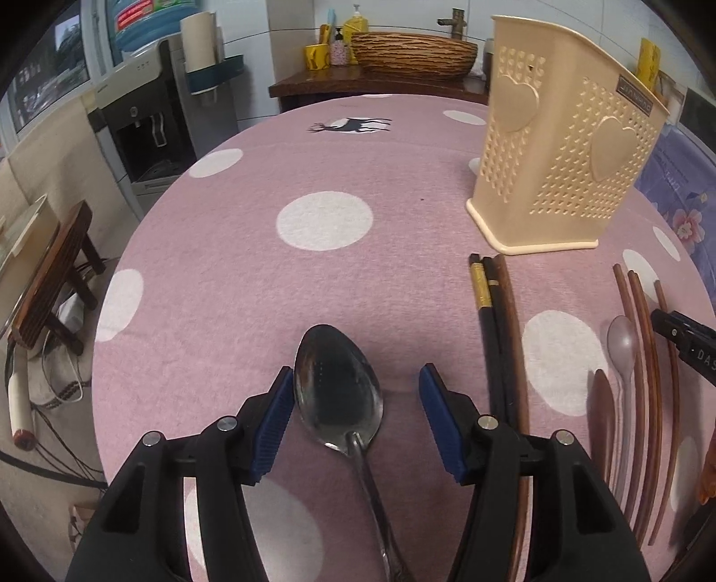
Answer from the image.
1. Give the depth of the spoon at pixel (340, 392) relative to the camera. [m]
0.110 metres
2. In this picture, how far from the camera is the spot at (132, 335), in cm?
13.8 centimetres
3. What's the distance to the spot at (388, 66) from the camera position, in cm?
53.3 centimetres
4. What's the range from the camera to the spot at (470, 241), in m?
0.177 metres
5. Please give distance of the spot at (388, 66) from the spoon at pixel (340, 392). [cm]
79.2 centimetres
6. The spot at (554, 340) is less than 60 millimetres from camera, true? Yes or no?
no
